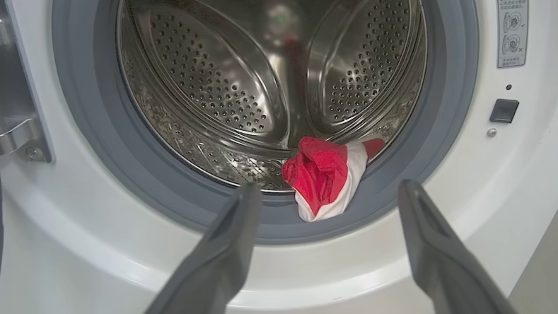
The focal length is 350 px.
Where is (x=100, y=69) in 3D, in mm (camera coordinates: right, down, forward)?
(-143, -70, 301)

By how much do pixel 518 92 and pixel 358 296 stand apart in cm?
27.6

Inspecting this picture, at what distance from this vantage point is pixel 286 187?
0.43 meters

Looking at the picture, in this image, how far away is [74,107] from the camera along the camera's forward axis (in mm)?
303

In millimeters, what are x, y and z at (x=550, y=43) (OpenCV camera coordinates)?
(229, -97, 259)

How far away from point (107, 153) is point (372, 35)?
47.0 cm

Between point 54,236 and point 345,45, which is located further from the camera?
point 345,45

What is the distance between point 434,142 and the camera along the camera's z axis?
313mm

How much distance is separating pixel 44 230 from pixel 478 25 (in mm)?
425

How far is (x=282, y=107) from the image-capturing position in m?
0.70

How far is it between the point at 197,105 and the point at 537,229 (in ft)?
1.96

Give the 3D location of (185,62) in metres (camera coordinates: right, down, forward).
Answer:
(-0.168, -0.172, 0.666)

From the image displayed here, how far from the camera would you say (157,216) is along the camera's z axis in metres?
0.36

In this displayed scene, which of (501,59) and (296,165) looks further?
(296,165)

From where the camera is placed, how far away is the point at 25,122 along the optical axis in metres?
0.30

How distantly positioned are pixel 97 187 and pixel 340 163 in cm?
24.2

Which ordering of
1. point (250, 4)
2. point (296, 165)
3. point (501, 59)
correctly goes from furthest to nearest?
point (250, 4) > point (296, 165) > point (501, 59)

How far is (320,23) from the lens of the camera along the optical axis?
1.965ft

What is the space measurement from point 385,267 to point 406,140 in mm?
153

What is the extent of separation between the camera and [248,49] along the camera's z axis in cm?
64.7

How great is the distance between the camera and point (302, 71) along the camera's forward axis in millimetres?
653

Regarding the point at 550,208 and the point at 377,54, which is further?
the point at 377,54

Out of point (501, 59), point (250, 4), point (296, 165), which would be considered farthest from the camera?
point (250, 4)
